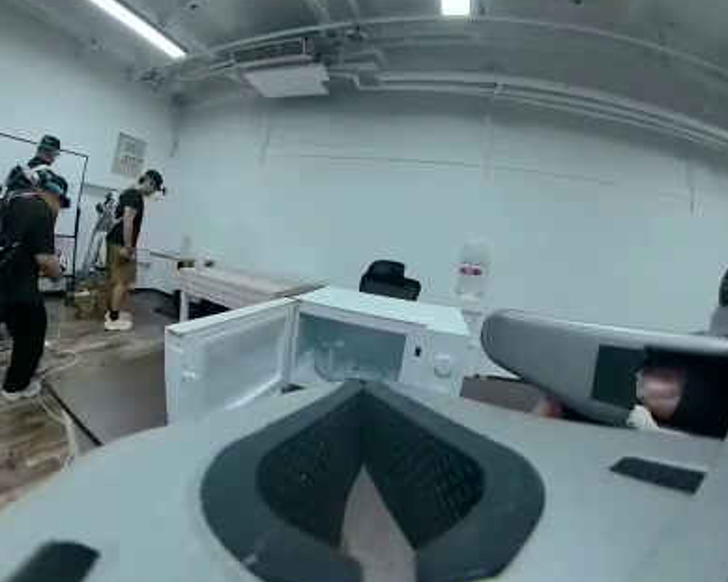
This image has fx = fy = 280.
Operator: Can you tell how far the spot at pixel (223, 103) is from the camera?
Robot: 3219 mm from the camera.
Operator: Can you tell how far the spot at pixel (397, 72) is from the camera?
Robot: 2091 mm from the camera.
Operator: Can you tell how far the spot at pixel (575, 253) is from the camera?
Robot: 2406 mm from the camera.
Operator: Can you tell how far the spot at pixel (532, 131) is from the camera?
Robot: 2364 mm from the camera.
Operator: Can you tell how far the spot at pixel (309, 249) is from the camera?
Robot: 3082 mm from the camera.
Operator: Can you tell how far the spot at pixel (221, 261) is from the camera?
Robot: 3415 mm from the camera.
